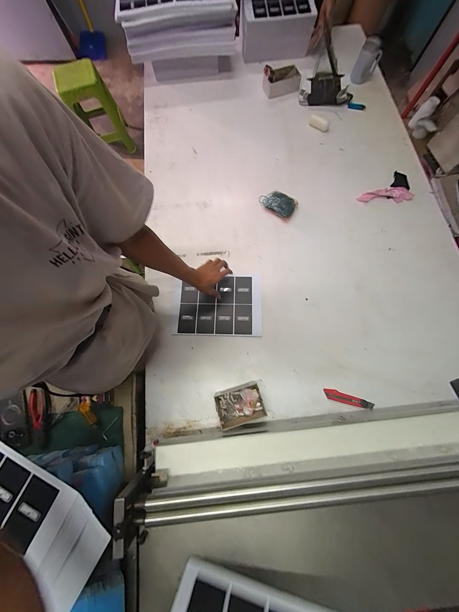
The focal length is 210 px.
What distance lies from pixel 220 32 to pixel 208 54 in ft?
0.314

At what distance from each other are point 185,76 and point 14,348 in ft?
5.012

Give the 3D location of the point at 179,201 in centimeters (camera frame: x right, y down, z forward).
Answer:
(-21.8, -45.7, 90.9)

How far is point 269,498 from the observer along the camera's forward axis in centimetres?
43.1

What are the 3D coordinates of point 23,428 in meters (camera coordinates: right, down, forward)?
(-0.601, 0.358, 0.609)

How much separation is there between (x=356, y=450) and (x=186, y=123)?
1.482 m

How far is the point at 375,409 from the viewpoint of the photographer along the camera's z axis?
2.187ft

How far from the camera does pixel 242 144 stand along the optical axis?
41.37 inches

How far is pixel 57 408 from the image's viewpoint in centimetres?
60.1

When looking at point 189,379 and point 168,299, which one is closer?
point 189,379

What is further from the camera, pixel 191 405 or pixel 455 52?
pixel 455 52

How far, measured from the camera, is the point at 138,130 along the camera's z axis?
6.569ft

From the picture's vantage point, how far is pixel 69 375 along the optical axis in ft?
1.470

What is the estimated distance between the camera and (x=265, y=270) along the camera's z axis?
808 mm

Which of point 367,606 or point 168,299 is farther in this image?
point 168,299

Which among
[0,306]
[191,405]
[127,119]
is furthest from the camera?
[127,119]

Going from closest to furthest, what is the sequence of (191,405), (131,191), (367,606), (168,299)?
1. (131,191)
2. (367,606)
3. (191,405)
4. (168,299)

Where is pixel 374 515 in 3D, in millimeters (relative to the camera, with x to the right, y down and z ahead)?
(303, 439, 436)

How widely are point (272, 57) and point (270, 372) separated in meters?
1.626

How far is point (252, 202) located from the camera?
89.3 cm

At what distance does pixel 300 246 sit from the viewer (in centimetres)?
82.5

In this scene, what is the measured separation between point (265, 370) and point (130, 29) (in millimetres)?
1615

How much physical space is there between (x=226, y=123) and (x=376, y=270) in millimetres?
1039
